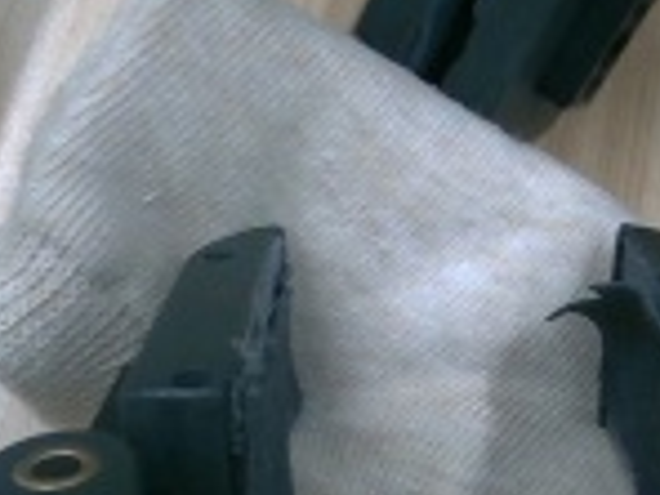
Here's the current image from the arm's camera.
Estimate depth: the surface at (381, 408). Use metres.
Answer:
0.091 m
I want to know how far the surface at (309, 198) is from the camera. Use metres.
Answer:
0.094 m
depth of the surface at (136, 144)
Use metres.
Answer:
0.093 m
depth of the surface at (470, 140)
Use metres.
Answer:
0.097 m
